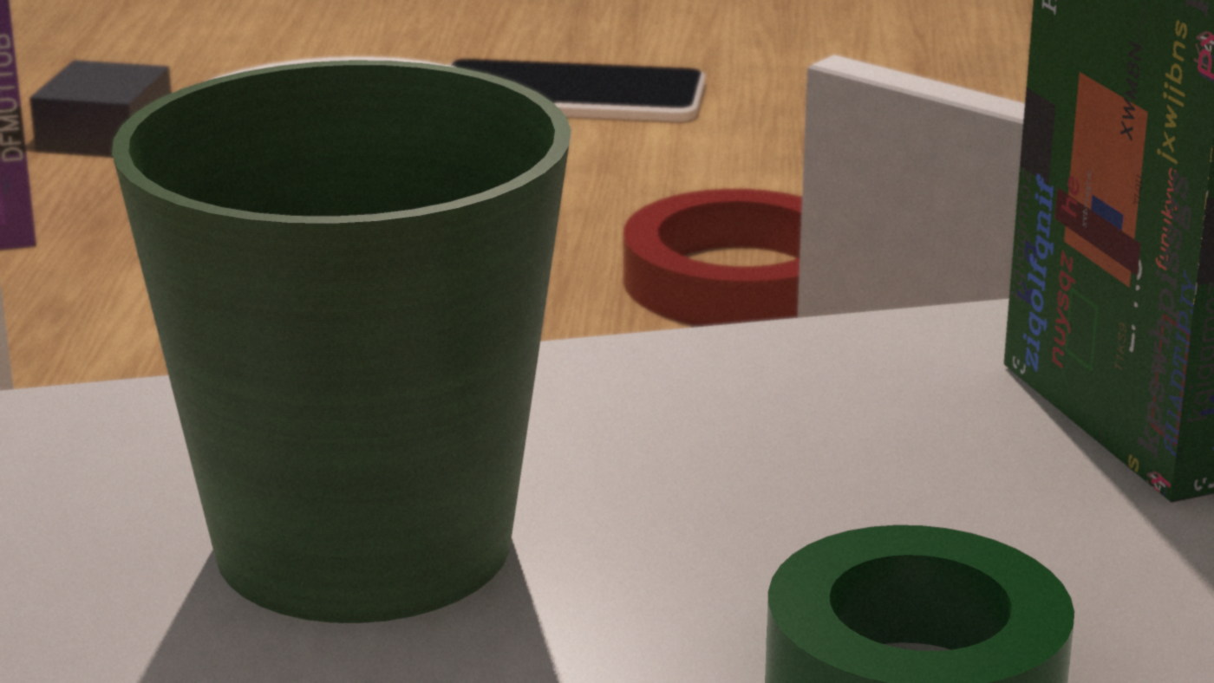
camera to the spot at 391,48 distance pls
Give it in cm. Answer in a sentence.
The spot at 391,48 is at a depth of 140.7 centimeters.
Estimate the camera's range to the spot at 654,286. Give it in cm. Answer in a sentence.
The spot at 654,286 appears at a camera distance of 107.1 centimeters.
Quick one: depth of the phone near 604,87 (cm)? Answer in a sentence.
The phone near 604,87 appears at a camera distance of 132.2 centimeters.
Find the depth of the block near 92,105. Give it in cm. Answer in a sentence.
The distance from the camera to the block near 92,105 is 123.7 centimeters.
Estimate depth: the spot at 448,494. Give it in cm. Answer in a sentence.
Along the camera's viewing axis, the spot at 448,494 is 44.2 centimeters out.
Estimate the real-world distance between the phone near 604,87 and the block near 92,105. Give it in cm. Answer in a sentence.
The phone near 604,87 and the block near 92,105 sit about 27.9 centimeters from each other.
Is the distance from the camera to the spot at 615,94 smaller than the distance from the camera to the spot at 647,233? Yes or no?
No
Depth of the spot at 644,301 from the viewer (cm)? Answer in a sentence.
The depth of the spot at 644,301 is 108.0 centimeters.
